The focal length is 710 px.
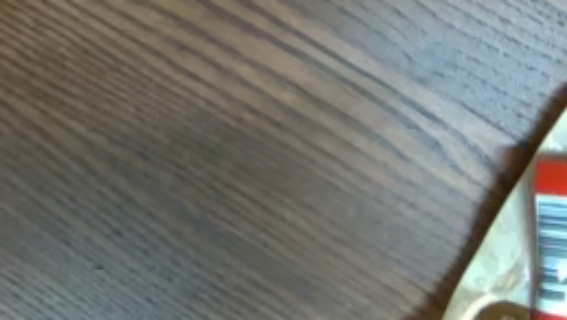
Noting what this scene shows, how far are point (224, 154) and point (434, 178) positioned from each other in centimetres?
6.7

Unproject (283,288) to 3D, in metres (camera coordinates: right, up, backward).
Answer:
(-0.001, -0.041, -0.235)

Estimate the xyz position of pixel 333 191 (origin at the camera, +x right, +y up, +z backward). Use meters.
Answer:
(0.015, -0.010, -0.230)

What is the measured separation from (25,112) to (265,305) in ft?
0.329

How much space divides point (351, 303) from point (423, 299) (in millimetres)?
23

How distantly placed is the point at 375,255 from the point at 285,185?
36 millimetres

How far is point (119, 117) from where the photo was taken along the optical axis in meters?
0.226

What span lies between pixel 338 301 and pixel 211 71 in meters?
0.085

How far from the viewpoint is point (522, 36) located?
0.221m

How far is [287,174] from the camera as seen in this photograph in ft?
0.750

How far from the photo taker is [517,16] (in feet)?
0.723

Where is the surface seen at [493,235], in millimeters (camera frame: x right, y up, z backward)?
(63, -22, -223)

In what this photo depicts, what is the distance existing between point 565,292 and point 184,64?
0.422 feet

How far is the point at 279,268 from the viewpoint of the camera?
234mm

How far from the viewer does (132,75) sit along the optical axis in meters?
0.223

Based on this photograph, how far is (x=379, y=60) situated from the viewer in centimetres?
22.3

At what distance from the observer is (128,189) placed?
9.03 inches

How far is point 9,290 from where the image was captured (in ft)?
0.773
